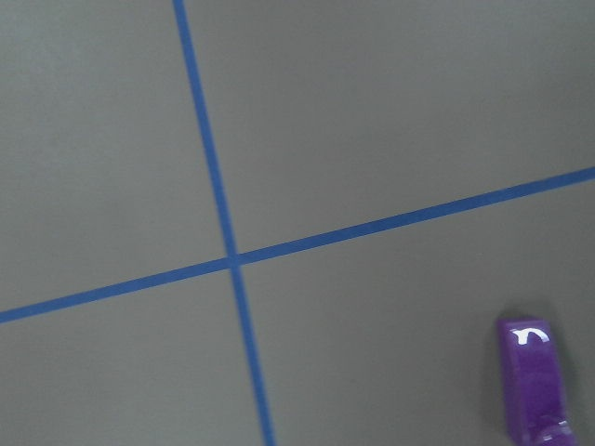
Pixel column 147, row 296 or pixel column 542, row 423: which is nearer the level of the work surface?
Pixel column 147, row 296
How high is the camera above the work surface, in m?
0.374 m
